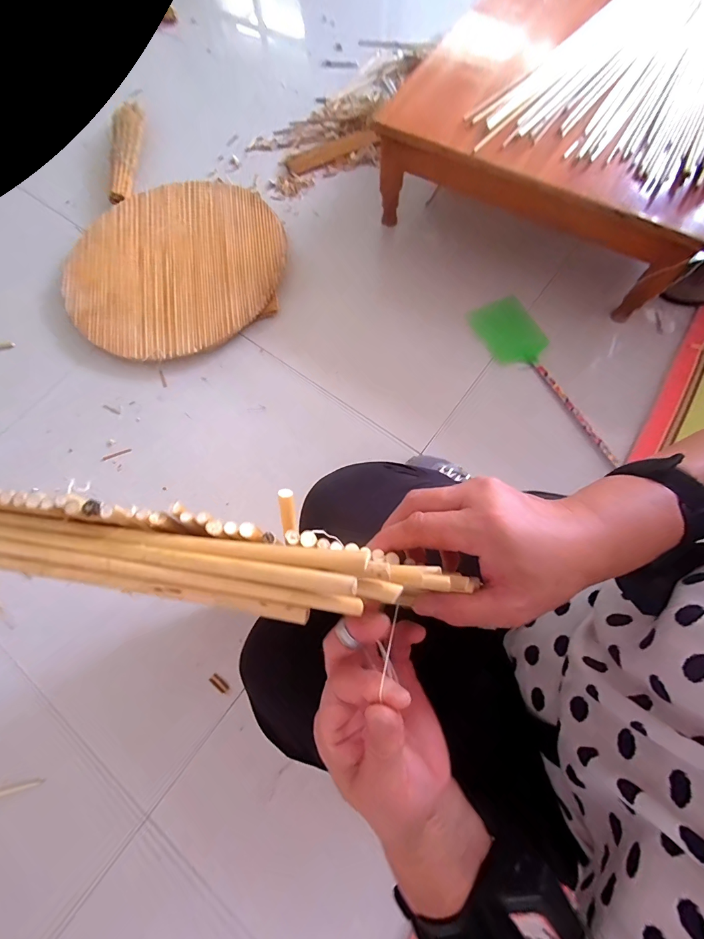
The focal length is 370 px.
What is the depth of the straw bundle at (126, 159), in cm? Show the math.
Opposite edges: (128, 101), (122, 201)
Physical size ≈ 29.1 cm
Size in the image = sqrt((128 - 122)^2 + (201 - 101)^2) = 100 px
Depth = focal length * physical size / size in the image = 370 * 29.1 / 100 = 107.7 cm
